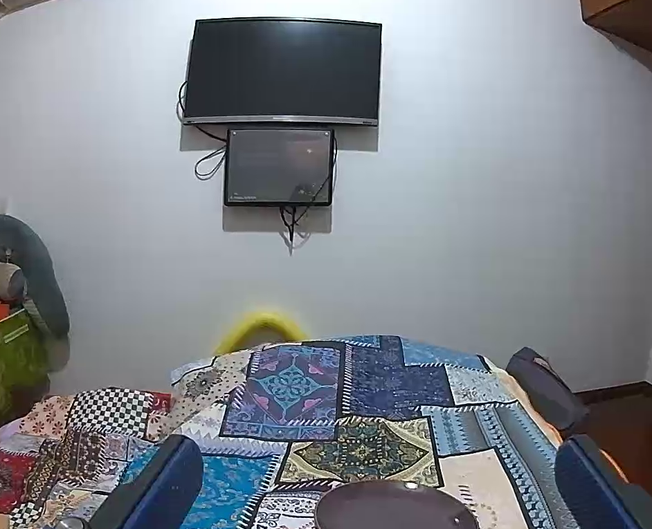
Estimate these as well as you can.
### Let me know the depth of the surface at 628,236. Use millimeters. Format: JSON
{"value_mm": 1790}

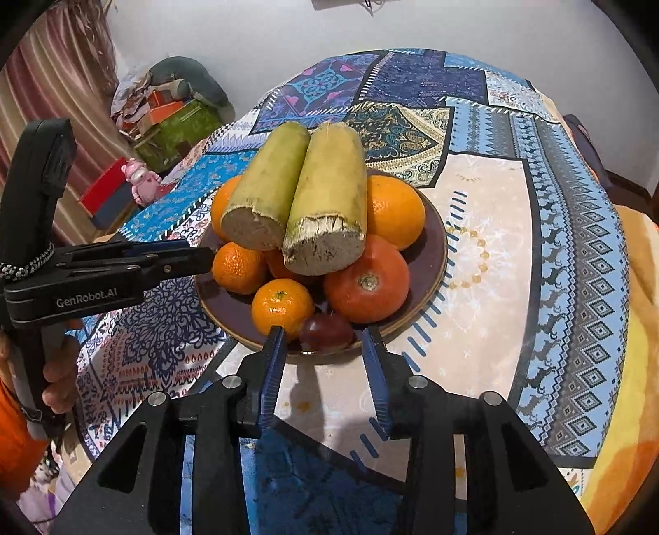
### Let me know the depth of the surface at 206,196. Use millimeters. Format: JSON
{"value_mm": 286}

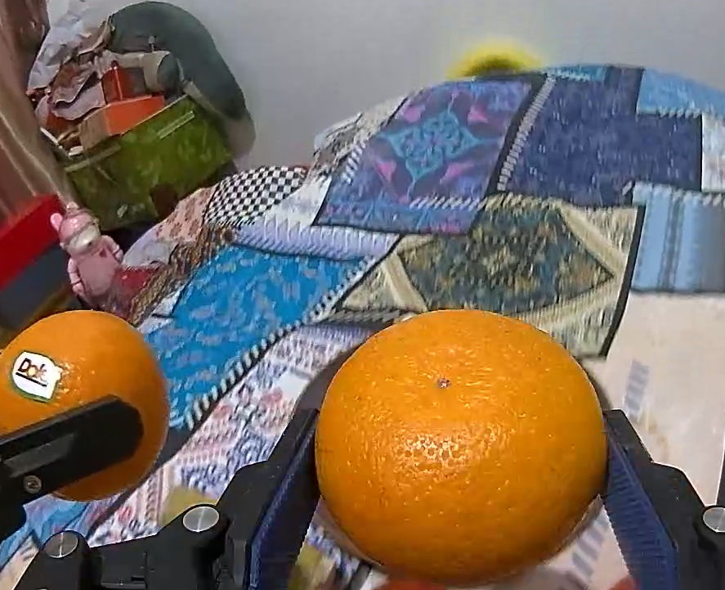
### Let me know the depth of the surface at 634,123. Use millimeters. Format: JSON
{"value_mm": 494}

